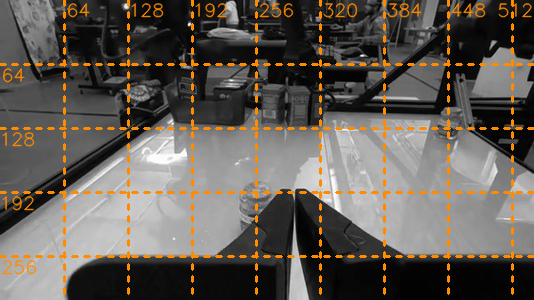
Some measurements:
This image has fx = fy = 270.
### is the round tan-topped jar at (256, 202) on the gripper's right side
nope

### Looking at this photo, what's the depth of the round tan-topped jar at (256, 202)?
approximately 11.0 inches

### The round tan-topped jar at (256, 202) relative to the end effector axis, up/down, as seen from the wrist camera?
down by 3.5 inches

